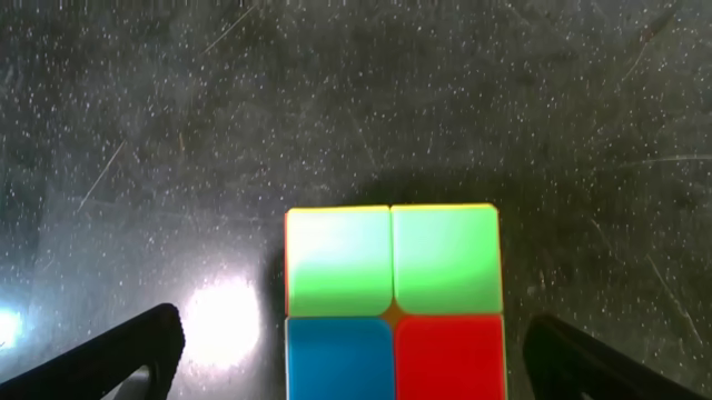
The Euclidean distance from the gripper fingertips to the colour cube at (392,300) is 0.02 m.
